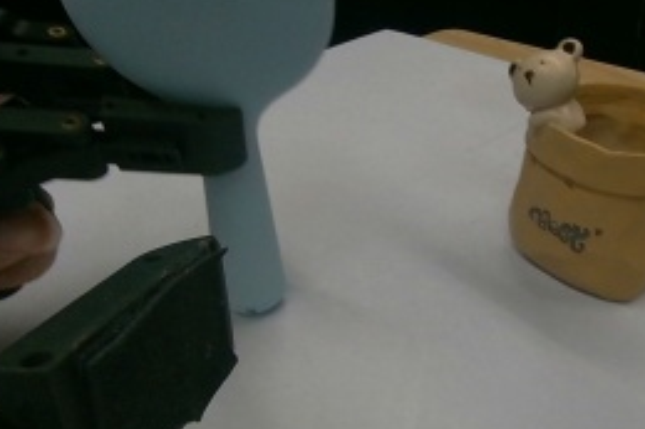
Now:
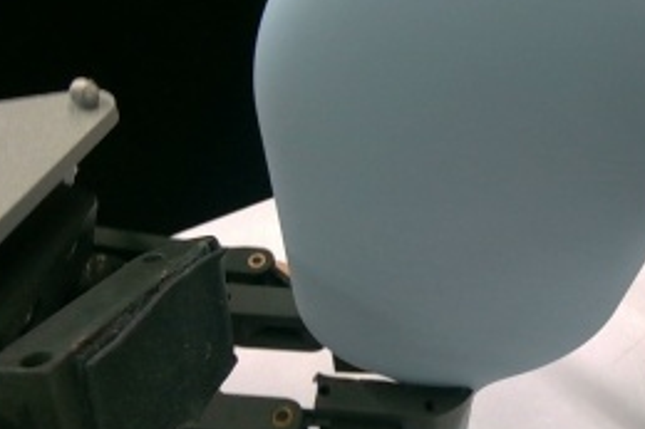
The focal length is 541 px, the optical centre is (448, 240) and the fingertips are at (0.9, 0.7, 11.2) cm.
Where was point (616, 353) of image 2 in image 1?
[462, 223]
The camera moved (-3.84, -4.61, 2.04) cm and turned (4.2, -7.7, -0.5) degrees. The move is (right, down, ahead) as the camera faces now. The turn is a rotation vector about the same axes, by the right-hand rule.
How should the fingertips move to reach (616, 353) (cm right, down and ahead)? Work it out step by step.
Same point in image 1: (462, 223)
Lens distortion: small
Without the rotation = (462, 223) rotated by (-4.2, 7.7, 0.5) degrees = (535, 263)
Disparity in y = 263 - 353 = -90 px
Pixels from centre = 263 - 240 = 23 px
Depth = (focal length × move down - pixels from centre × move ahead) / disparity = (541 × (-4.61) - 23 × 2.04) / (-90) = (-2494.01 - 46.92) / (-90) = -2540.93 / (-90) = 28.2 cm
Right of the camera = (x - centre x) × depth / focal length = (616 - 448) × 28.2 / 541 = 8.8 cm
Down from the camera = (y - centre y) × depth / focal length = (353 - 240) × 28.2 / 541 = 5.9 cm
From the fingertips = (right, down, depth) - fingertips = (8.8, 5.9, 28.2) - (0.9, 0.7, 11.2) = (7.9, 5.2, 17.0) cm
Would the fingertips close on that exact spot? no
